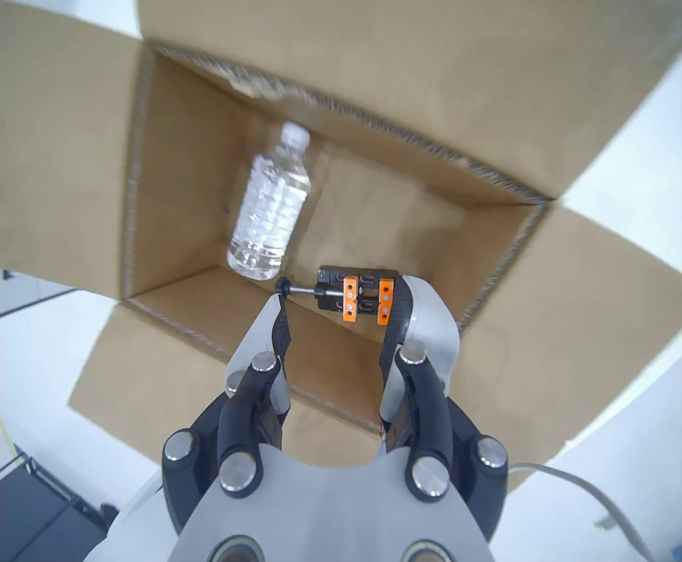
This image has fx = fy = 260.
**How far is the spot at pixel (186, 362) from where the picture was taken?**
9.3in

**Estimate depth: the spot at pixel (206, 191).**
11.9in

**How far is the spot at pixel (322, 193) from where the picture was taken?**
13.3in

